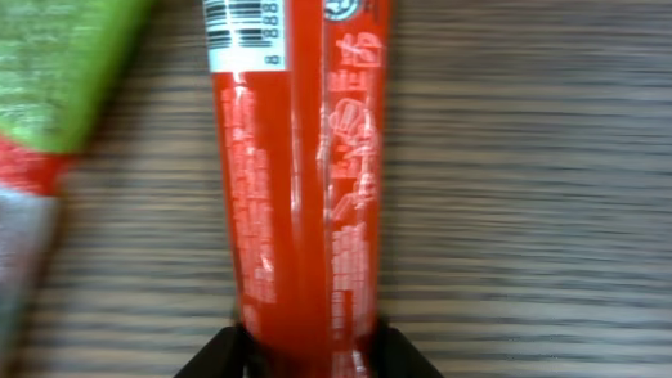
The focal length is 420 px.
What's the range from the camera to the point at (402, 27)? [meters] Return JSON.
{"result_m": 0.078}

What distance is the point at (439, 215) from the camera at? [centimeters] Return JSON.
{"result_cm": 8.8}

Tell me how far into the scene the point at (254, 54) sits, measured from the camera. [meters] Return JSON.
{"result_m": 0.068}

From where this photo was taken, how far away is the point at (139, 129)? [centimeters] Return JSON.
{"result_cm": 8.2}

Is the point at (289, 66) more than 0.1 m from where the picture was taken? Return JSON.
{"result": false}

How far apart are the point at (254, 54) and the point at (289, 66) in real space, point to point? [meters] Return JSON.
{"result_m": 0.006}

